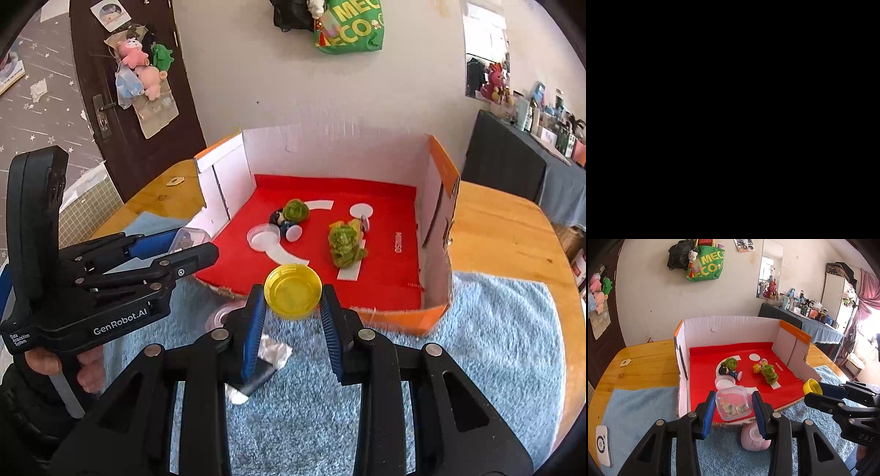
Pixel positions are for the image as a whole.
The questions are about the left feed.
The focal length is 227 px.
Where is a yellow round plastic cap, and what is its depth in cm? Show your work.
Position in the image: (293, 293)
Opposite edges: (293, 263), (293, 319)
Size in pixels = 319 − 263 = 56 px
Real size ≈ 3.0 cm
Distance = focal length × real size / size in pixels = 227 × 3.0 / 56 = 12.2 cm
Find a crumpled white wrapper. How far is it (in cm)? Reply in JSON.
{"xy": [273, 354], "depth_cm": 15.7}
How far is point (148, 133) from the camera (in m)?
1.08
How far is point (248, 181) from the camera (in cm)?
36.1
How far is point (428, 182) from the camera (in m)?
0.24
